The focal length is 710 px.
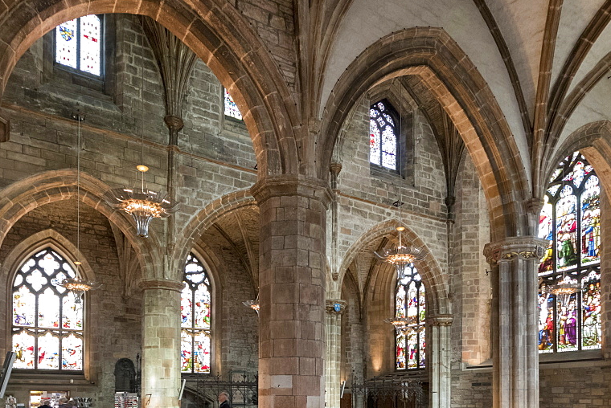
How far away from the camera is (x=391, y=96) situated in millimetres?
23164

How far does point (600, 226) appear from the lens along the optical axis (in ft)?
63.8

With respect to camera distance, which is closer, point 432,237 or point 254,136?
point 254,136

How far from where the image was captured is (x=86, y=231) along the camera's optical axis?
21997 mm

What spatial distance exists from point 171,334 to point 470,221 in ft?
35.6

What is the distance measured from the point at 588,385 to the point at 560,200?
5773mm

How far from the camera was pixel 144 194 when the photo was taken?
43.9ft

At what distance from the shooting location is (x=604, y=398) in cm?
1769

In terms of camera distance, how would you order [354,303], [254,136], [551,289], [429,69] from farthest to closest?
[354,303] > [551,289] > [429,69] > [254,136]

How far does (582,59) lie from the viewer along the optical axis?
13597mm

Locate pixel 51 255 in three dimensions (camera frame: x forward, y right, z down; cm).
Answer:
(2149, -755, 155)

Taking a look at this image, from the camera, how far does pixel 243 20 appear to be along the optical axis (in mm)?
10337

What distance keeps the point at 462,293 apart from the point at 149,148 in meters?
11.2

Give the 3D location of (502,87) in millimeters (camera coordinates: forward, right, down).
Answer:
(13890, 3860, -2286)

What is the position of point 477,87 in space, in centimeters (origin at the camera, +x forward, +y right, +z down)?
(1367, 332, -225)

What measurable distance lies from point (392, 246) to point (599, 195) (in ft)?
24.7

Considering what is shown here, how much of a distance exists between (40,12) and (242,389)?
18.1 meters

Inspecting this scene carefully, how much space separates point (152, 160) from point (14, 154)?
310 cm

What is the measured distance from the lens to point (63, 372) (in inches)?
823

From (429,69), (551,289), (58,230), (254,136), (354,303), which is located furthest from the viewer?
(354,303)

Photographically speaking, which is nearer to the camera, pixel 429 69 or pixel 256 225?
pixel 429 69

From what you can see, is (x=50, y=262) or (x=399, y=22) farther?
(x=50, y=262)

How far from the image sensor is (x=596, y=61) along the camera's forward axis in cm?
1404
